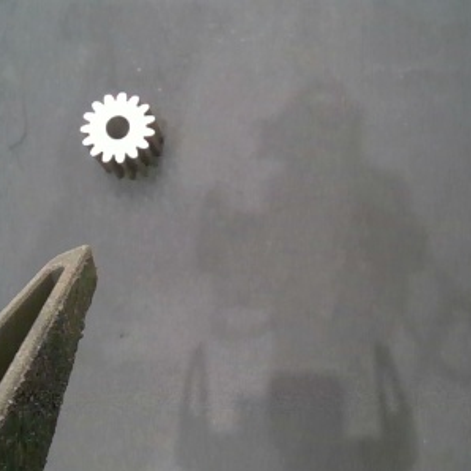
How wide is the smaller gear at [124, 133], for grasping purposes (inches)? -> Something like 1.9 inches.
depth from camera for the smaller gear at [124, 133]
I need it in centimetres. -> I'd estimate 30.0 centimetres.
